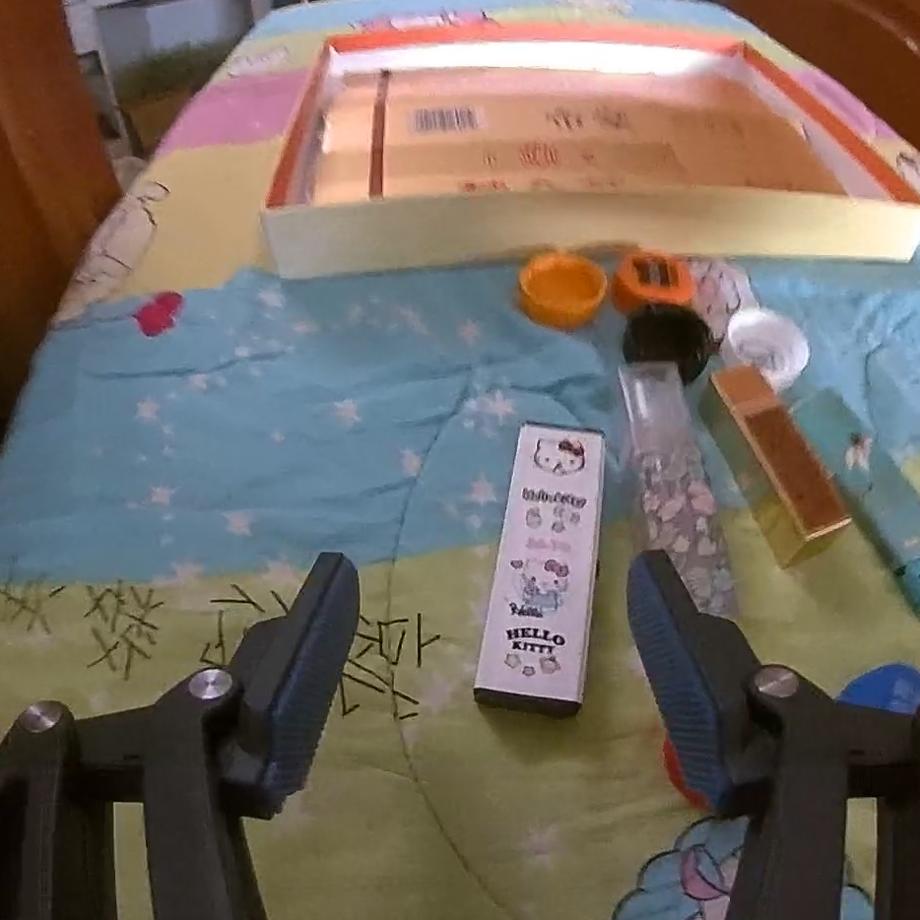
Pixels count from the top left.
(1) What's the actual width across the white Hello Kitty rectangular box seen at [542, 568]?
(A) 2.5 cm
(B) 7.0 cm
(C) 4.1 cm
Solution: A
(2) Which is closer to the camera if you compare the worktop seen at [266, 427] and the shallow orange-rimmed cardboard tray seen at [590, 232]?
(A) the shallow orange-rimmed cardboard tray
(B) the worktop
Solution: B
